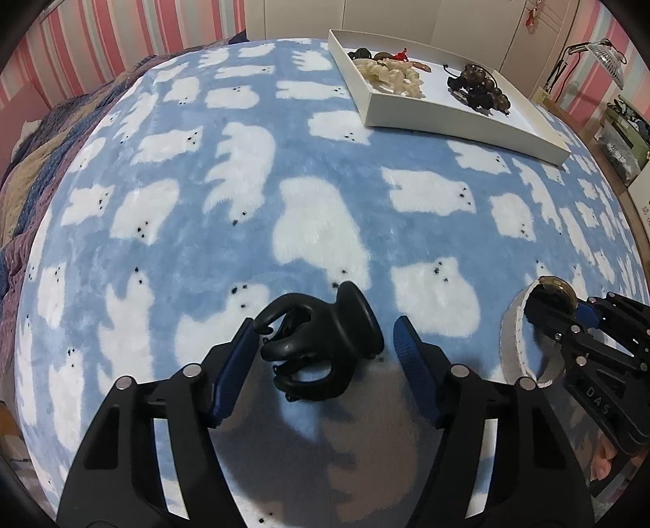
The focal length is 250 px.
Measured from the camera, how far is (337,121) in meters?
0.20

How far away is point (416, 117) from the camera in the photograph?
185 mm

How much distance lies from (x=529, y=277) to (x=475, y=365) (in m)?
0.09

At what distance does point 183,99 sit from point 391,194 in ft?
0.80

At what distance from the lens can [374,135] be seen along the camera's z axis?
0.19m

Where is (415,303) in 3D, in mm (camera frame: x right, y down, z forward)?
(51, 25, 134)

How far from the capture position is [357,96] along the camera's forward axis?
199 mm

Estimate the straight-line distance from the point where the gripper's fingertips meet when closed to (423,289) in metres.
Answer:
0.06

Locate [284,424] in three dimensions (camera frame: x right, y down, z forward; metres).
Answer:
(-0.019, 0.080, 0.102)

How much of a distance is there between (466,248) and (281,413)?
0.15 meters

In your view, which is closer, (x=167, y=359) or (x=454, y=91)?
(x=167, y=359)

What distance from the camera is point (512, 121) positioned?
25.7cm

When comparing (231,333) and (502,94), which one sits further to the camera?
(502,94)

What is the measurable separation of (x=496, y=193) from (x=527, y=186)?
0.220 feet

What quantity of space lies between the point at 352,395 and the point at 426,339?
51 millimetres

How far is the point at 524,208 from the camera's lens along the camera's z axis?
178 mm

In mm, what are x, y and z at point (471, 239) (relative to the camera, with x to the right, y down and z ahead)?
(104, -14, 156)

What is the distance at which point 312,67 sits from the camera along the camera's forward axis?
9.59 inches

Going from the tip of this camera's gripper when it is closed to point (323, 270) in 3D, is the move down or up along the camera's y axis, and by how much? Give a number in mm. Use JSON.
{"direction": "up", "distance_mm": 29}

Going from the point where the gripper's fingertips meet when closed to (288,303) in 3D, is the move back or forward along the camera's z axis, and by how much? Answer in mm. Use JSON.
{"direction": "back", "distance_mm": 31}

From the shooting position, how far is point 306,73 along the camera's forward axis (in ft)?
0.77

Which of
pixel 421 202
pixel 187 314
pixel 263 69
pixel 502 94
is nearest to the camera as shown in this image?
pixel 187 314

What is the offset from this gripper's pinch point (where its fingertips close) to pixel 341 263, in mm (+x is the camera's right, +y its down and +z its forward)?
(9, -33, 9)

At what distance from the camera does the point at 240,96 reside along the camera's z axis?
20.5 cm

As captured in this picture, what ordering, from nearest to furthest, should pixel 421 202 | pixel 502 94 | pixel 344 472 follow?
pixel 344 472
pixel 421 202
pixel 502 94

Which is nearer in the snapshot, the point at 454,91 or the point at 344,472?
the point at 344,472

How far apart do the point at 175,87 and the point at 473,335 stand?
15.55 inches
